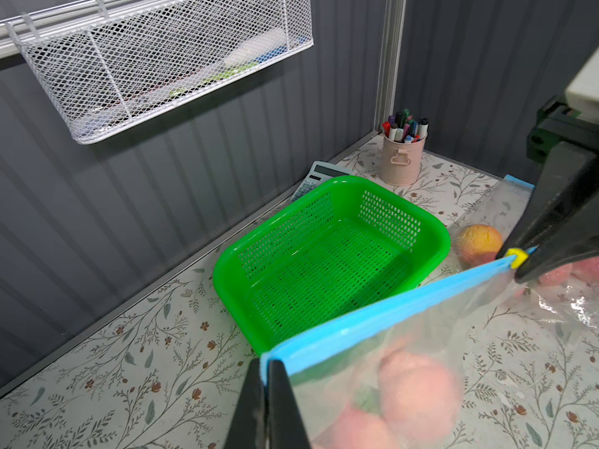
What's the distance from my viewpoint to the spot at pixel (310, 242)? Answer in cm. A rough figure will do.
64 centimeters
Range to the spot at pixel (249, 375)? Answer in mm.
85 millimeters
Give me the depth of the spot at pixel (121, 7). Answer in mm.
350 millimeters
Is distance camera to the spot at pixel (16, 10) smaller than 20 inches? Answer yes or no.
yes
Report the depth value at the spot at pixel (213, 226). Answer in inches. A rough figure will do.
26 inches
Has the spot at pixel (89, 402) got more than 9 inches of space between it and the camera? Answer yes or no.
yes
